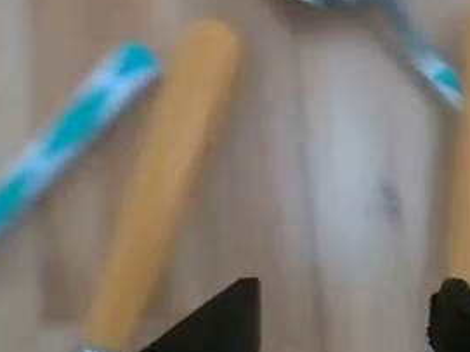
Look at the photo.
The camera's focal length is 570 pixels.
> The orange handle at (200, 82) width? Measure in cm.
roughly 1.7 cm
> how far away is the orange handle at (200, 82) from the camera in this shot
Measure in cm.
roughly 15.9 cm
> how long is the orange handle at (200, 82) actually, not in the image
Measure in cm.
roughly 9.7 cm
